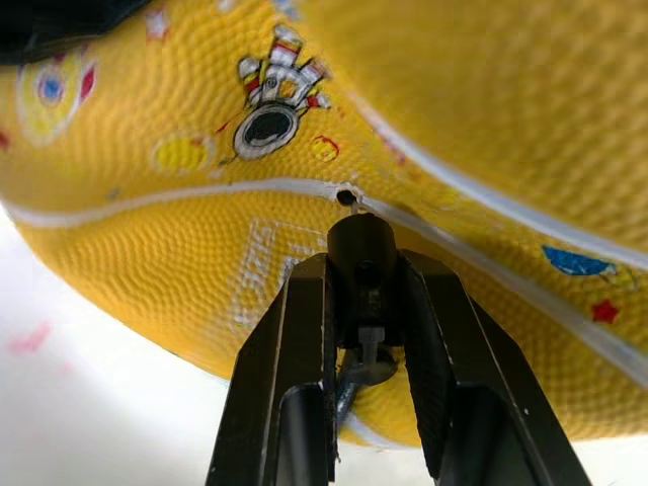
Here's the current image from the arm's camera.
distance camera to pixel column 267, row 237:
11.0 centimeters.
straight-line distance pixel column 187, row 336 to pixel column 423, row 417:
6.9 centimeters.
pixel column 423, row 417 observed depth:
7.3 centimeters.
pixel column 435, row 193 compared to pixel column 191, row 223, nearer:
Pixel column 435, row 193.
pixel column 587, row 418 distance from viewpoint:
8.4 centimeters.
